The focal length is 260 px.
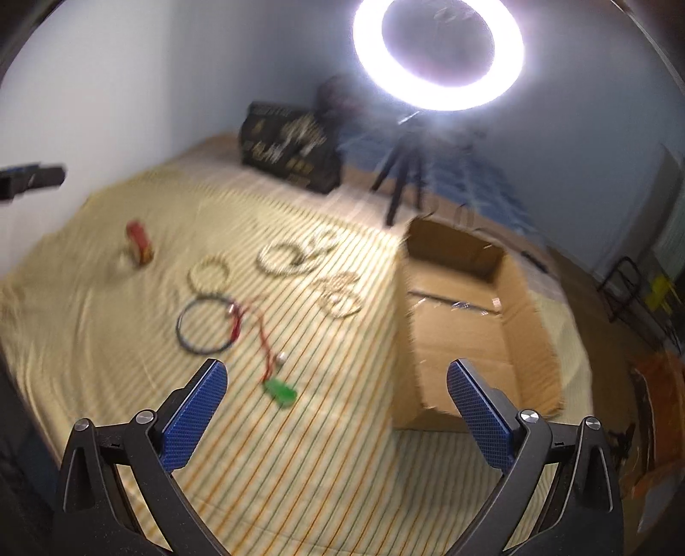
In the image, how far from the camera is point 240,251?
32.3 centimetres

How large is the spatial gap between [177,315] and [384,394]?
0.725 ft

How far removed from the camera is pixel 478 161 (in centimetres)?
117.7

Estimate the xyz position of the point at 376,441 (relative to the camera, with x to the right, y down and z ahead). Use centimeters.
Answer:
(3.3, 13.1, 19.0)

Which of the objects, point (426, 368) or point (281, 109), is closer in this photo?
point (426, 368)

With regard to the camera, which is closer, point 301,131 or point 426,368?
point 426,368

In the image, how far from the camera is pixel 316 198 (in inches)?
17.78

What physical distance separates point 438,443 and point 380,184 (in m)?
0.470

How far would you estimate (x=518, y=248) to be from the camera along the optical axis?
48.9cm

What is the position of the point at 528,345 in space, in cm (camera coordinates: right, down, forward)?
(22.3, 7.2, 24.4)

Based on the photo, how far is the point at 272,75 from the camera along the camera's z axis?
2.215 ft

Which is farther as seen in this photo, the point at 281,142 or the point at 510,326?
the point at 281,142

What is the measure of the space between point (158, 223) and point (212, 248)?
12.1 centimetres

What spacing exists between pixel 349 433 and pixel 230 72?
2.789 feet

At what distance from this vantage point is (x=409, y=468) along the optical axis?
175mm

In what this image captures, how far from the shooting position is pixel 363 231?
38.6 centimetres

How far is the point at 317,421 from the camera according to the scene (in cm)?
19.7

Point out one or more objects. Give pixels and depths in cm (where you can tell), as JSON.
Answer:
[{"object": "open cardboard box", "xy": [467, 317], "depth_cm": 30.2}, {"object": "tripod", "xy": [437, 51]}, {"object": "pale bead bracelet", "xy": [209, 274]}, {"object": "black jewelry display box", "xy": [291, 146], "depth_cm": 44.1}, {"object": "green pendant", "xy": [281, 391], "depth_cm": 20.9}, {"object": "dark ring necklace", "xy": [208, 325]}]
